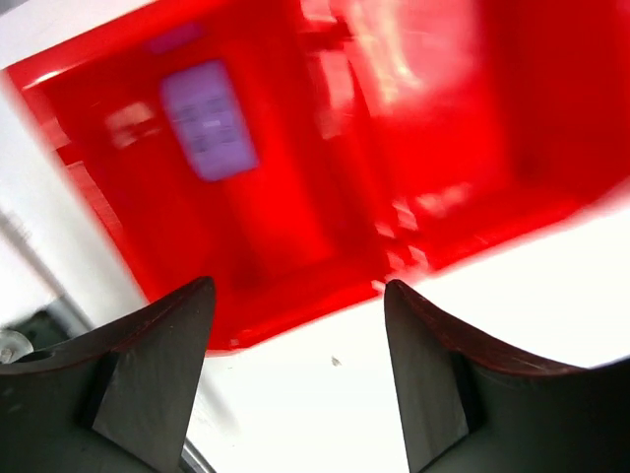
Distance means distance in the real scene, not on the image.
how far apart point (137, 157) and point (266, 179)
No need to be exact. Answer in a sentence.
The vector from point (137, 157) to point (266, 179) has a length of 73 mm.
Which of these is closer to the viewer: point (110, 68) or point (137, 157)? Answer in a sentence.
Out of point (110, 68) and point (137, 157), closest to the camera is point (110, 68).
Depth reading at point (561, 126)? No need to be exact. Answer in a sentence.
Seen from the camera, point (561, 126) lies at a depth of 204 mm.
